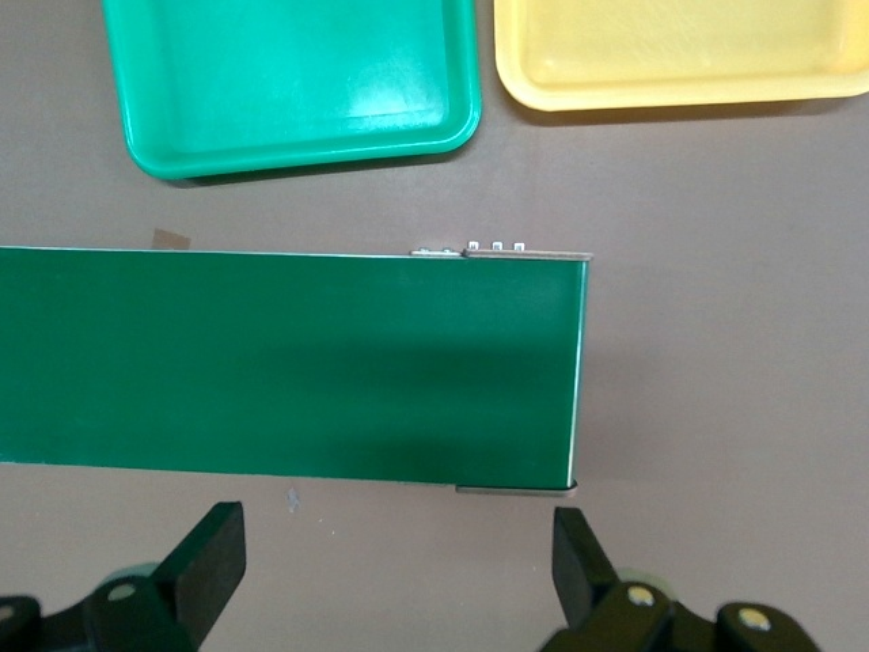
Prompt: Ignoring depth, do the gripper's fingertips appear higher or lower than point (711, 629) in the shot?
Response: In the shot, the gripper's fingertips appear higher than point (711, 629).

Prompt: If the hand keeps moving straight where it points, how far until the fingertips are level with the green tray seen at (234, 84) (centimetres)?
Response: It's 24.6 centimetres.

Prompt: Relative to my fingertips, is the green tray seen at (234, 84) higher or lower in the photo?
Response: The green tray seen at (234, 84) is higher in the photo.

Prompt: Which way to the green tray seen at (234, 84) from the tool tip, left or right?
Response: That's left.

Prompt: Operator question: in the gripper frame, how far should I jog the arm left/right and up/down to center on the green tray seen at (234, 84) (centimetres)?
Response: The sideways and vertical offset from the gripper's axis to the green tray seen at (234, 84) is 13.6 centimetres to the left and 21.1 centimetres up.

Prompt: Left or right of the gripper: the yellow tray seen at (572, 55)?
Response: Right, no doubt.

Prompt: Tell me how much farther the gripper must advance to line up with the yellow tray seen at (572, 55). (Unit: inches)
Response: About 9.1 inches.

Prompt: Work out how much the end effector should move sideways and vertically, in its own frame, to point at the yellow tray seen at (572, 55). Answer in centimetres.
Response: Go 10.8 centimetres to the right and 22.7 centimetres up.

